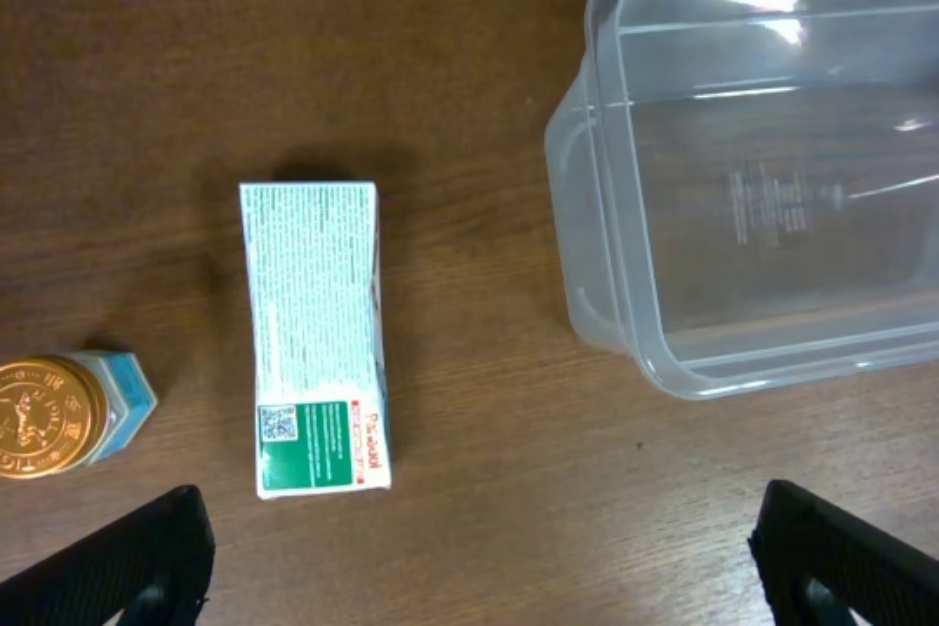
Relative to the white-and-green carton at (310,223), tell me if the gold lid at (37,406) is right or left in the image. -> left
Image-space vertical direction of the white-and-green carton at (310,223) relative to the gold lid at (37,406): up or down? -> up
